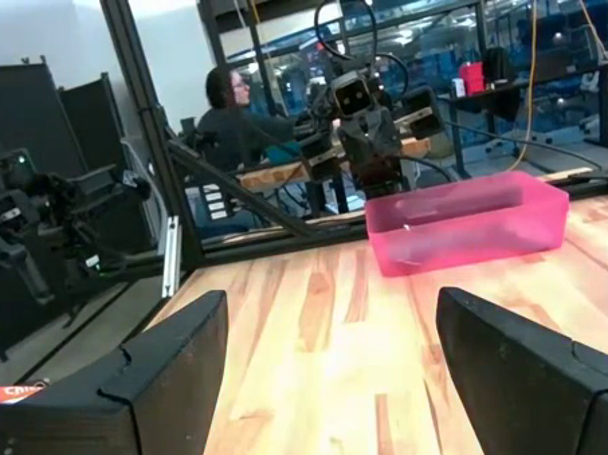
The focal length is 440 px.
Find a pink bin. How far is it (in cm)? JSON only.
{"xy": [493, 216], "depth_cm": 54.6}
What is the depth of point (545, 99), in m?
4.325
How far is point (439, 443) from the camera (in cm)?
31.5
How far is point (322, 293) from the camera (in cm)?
59.7
